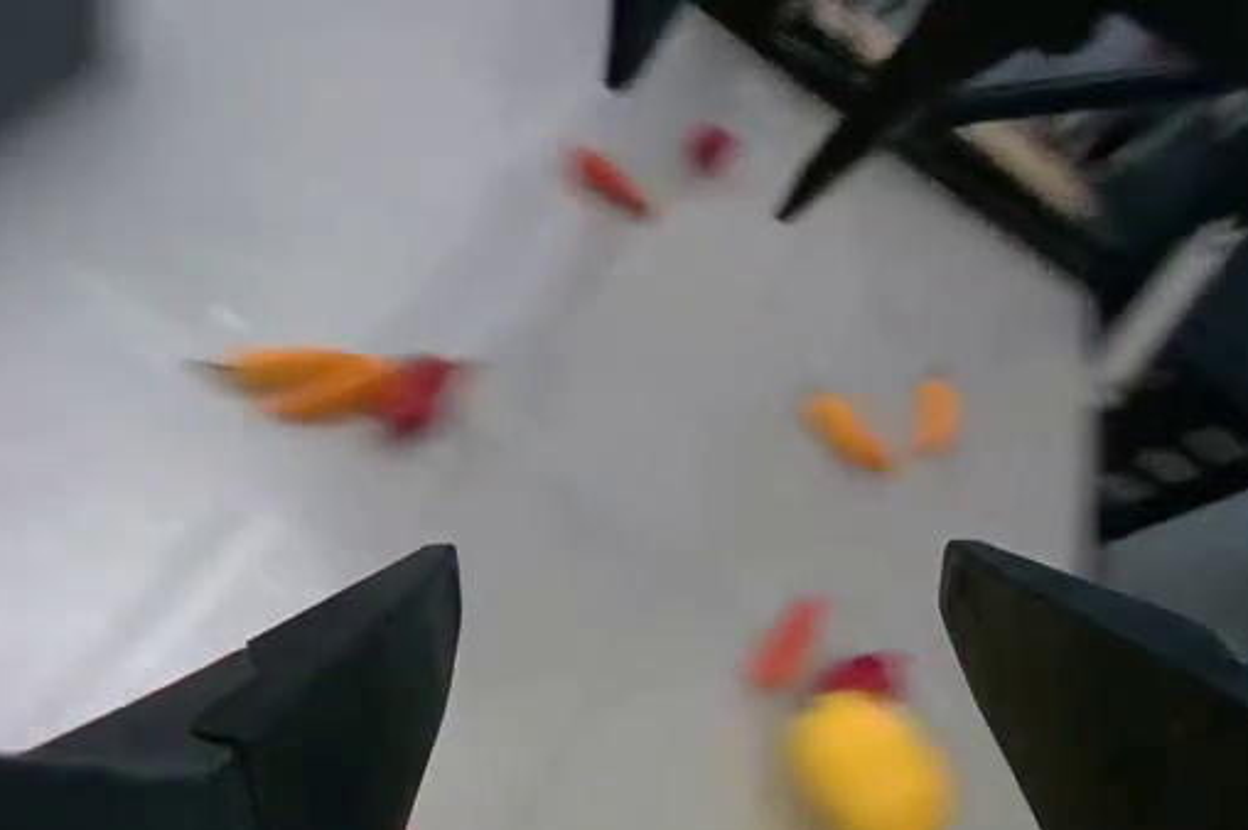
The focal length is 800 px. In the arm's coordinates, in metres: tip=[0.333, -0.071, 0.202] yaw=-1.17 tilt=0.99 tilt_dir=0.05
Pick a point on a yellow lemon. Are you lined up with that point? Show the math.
Yellow lemon: pixel (870, 772)
Going straight down, the gripper lands at: (376, 796)
Offset right in the picture ≈ 0.167 m
Offset up in the picture ≈ 0.012 m
Picture right, in the arm's axes = (cos(yaw), sin(yaw)) = (cos(-1.17), sin(-1.17)) = (0.390, -0.921)
Picture up, in the arm's axes = (-sin(yaw), cos(yaw)) = (0.921, 0.390)
Move = offset right · picture right + offset up · picture up = 0.167 · (0.390, -0.921) + 0.012 · (0.921, 0.390) = (0.076, -0.149) m
Target = tip + move = (0.333, -0.071) + (0.076, -0.149) = (0.409, -0.220) m
Length of the move = √(0.076² + (-0.149)²) = 0.167 m
Lined up (within 0.02 m)? 0.167 ≥ 0.02, so no
